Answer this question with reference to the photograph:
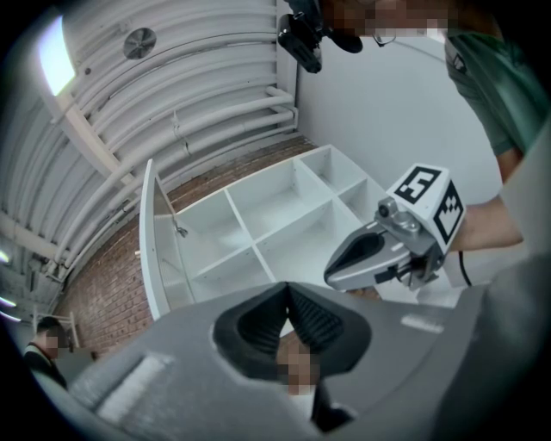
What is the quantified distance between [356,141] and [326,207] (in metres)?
0.712

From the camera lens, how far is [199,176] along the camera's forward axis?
1093mm

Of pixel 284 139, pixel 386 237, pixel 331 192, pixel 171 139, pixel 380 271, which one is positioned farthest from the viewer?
pixel 284 139

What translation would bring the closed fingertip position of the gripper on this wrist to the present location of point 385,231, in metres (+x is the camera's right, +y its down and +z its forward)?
(0.148, -0.036, 0.047)

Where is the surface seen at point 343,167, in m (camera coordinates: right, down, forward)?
(0.418, -0.334, 0.750)

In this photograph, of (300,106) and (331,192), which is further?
(300,106)

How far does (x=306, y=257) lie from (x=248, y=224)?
1.273 ft

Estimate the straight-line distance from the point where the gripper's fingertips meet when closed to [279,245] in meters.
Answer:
0.604

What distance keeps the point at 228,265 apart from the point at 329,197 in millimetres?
535

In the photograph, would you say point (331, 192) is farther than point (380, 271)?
Yes

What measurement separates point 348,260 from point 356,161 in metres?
1.090

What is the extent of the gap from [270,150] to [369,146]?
88.5 cm

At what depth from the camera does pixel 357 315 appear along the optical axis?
0.165ft

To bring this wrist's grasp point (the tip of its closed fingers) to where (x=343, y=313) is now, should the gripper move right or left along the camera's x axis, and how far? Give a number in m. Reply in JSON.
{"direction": "right", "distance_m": 0.026}

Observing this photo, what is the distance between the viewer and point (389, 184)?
2.532ft

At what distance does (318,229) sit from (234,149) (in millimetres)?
1038

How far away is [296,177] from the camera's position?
2.489 ft

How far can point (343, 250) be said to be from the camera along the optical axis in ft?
0.591

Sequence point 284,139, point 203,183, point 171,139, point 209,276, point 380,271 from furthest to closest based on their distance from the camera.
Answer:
point 284,139 → point 203,183 → point 171,139 → point 209,276 → point 380,271

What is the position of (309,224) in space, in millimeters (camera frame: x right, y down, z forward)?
(171, 27, 688)

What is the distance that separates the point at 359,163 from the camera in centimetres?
92.3

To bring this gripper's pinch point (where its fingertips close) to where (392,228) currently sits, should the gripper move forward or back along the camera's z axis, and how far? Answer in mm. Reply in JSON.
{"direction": "forward", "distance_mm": 33}

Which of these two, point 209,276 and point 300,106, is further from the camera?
point 300,106

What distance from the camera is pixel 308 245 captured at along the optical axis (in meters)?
0.711

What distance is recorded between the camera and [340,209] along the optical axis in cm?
56.2

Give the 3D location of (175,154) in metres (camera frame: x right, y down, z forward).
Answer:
(-0.814, -0.516, 0.809)

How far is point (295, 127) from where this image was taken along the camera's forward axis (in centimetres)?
115.3
